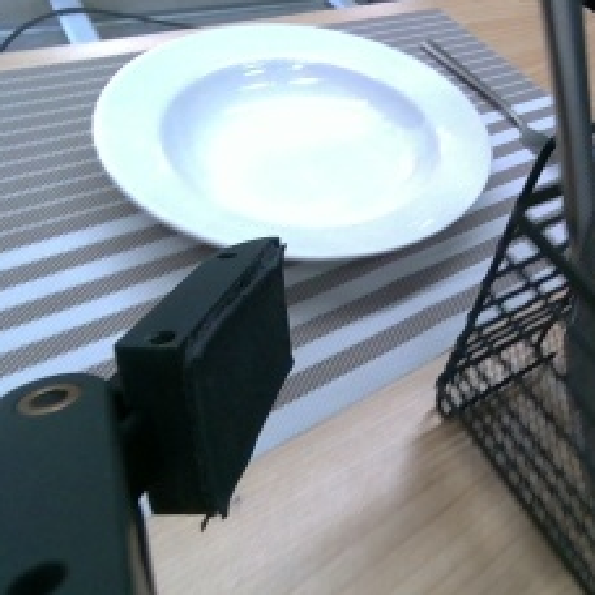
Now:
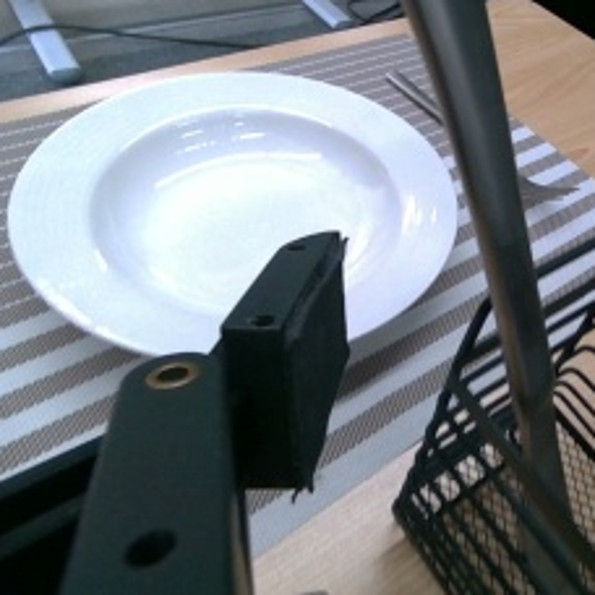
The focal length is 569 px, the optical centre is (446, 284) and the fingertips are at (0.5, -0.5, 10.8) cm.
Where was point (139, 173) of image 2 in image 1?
[205, 105]
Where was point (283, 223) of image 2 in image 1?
[332, 156]
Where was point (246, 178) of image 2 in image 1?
[299, 117]
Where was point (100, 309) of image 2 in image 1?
[181, 207]
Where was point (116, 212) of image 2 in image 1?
[186, 137]
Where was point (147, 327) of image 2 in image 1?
[220, 224]
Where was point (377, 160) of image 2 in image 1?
[417, 109]
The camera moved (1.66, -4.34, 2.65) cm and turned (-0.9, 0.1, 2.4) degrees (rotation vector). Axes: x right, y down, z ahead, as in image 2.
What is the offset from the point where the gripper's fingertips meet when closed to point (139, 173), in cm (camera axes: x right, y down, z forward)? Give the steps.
Same point in image 1: (205, 105)
Lens distortion: small
Corrected for the turn = (205, 105) rotated by (0.9, -0.1, -2.4) degrees = (195, 105)
Shift in y = 105 - 173 = -68 px
Pixels from centre = 105 - 284 = -179 px
Depth = (focal length * move down - pixels from centre * move ahead) / shift = (569 * (-4.34) - (-179) * 2.65) / (-68) = (-2469.46 - (-474.35)) / (-68) = -1995.11 / (-68) = 29.3 cm
Right of the camera ~ -15.9 cm
Down from the camera ~ -5.8 cm
From the fingertips = (right, down, depth) - fingertips = (-15.9, -5.8, 29.3) - (0.5, -0.5, 10.8) = (-16.4, -5.3, 18.5) cm
Between the fingers? no
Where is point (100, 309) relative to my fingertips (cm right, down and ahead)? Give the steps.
Same point in image 1: (181, 207)
Lens distortion: small
Corrected for the turn = (181, 207) rotated by (0.9, -0.1, -2.4) degrees = (176, 209)
Shift in y = 209 - 309 = -100 px
Pixels from centre = 209 - 284 = -75 px
Depth = (focal length * move down - pixels from centre * move ahead) / shift = (569 * (-4.34) - (-75) * 2.65) / (-100) = (-2469.46 - (-198.75)) / (-100) = -2270.71 / (-100) = 22.7 cm
Right of the camera = (x - centre x) * depth / focal length = (100 - 446) * 22.7 / 569 = -13.8 cm
Down from the camera = (y - centre y) * depth / focal length = (309 - 284) * 22.7 / 569 = 1.0 cm
From the fingertips = (right, down, depth) - fingertips = (-13.8, 1.0, 22.7) - (0.5, -0.5, 10.8) = (-14.3, 1.5, 11.9) cm
Between the fingers? no
